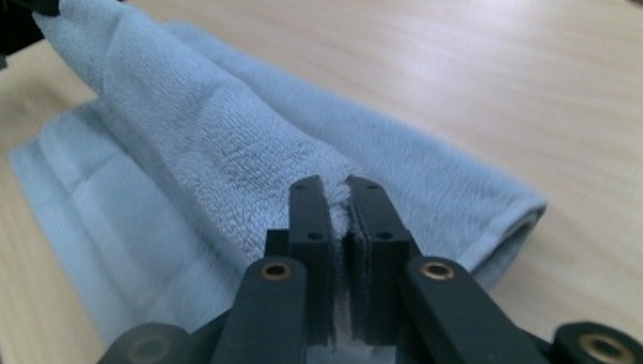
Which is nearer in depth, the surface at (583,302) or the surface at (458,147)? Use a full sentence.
Comparing the surface at (583,302) with the surface at (458,147), the nearer to the camera is the surface at (583,302).
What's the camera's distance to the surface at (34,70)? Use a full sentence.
Relative to the camera, the surface at (34,70) sits at a depth of 45.0 cm.
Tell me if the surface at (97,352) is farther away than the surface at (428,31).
nope
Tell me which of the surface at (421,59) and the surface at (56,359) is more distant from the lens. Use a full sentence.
In this photo, of the surface at (421,59) and the surface at (56,359), the more distant one is the surface at (421,59).
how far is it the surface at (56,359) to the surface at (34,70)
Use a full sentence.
From the surface at (56,359) to the surface at (34,70) it is 40.1 cm.
